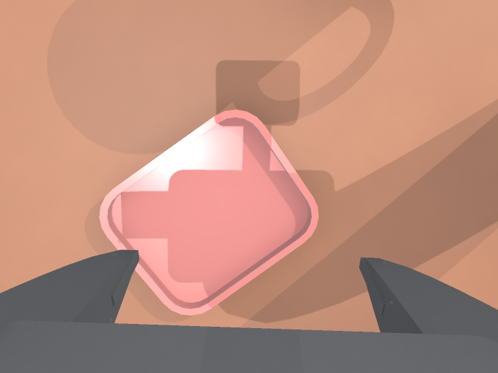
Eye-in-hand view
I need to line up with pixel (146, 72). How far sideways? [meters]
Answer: Left by 0.058 m
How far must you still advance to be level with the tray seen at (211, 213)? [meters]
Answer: 0.086 m
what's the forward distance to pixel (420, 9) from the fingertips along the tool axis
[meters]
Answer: 0.133 m
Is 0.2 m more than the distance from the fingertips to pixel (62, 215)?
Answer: Yes
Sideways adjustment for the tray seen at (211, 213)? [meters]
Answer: Left by 0.024 m
